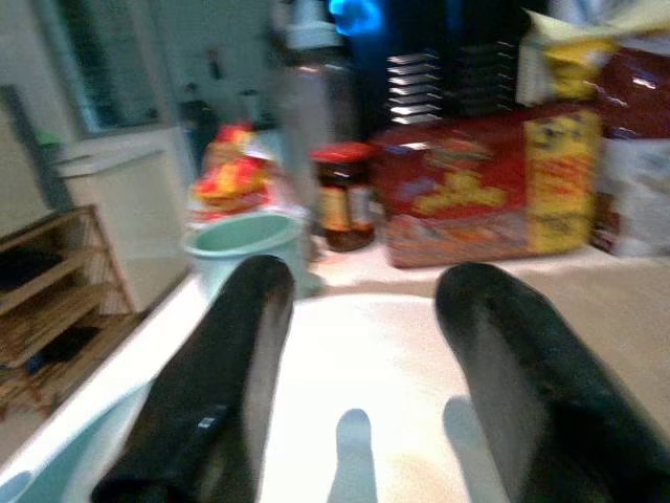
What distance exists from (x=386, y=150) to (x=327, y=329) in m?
0.21

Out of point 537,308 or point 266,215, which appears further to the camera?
point 266,215

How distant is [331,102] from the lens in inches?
18.22

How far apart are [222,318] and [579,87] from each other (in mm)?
420

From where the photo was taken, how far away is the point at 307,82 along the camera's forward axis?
0.45 meters

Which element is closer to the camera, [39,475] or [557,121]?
[39,475]

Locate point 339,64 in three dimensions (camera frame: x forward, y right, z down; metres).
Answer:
(0.449, 0.004, -0.191)

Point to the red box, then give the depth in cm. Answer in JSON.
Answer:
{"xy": [481, 184], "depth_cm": 34.7}

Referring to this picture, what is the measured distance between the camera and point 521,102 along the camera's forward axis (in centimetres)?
49.6

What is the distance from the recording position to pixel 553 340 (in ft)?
0.22

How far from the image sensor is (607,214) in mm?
348

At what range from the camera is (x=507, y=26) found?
0.49 meters

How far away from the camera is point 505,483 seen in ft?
0.25

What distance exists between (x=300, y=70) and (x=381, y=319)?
33.9cm

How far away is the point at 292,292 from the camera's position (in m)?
0.10

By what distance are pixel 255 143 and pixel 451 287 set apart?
1.054 ft

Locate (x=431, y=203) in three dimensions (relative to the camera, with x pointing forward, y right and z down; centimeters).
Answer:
(35.9, 8.1, -3.5)

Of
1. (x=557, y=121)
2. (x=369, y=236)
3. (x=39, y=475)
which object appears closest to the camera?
(x=39, y=475)
